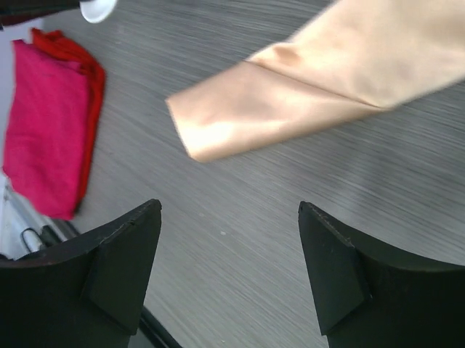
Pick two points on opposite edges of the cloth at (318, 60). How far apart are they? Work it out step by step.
Real size ≈ 8.1 cm
Opposite edges: (307, 23), (337, 124)
Apparent size = sqrt((337 - 307)^2 + (124 - 23)^2) = 105 px
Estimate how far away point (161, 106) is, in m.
0.35
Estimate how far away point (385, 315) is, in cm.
6.5
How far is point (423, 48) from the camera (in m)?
0.18
